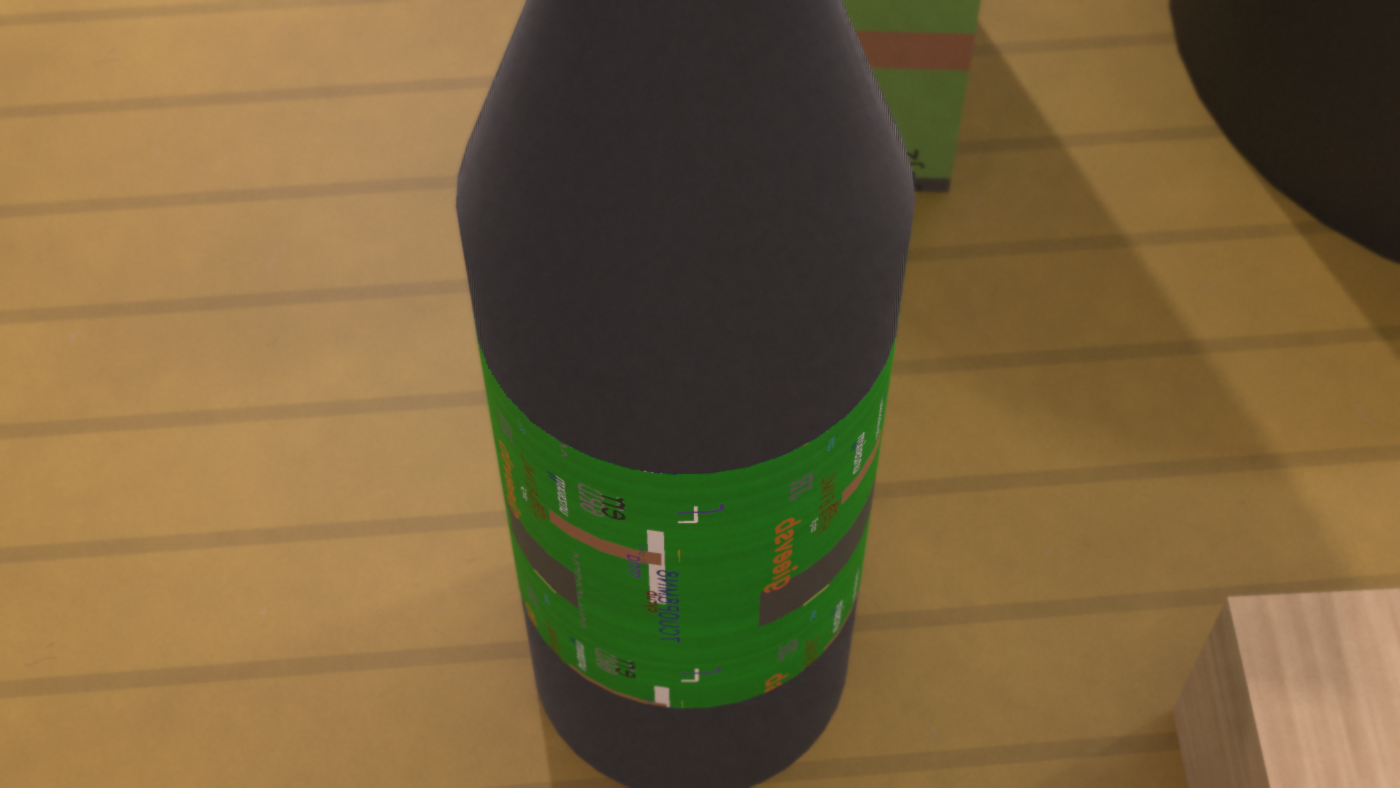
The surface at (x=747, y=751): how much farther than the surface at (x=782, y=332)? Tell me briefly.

The surface at (x=747, y=751) is 4.1 inches farther back.

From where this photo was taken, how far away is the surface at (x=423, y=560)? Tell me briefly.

15.1 inches or so.

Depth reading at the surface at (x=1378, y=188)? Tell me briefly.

The depth is 16.1 inches.

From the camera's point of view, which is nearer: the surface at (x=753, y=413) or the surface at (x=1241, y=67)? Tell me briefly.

I'd say the surface at (x=753, y=413).

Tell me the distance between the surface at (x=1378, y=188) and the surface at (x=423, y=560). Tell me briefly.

It comes to 8.3 inches.

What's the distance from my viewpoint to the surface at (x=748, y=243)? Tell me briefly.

9.1 inches or so.

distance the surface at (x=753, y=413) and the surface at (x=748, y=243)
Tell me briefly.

Around 1.1 inches, point to point.

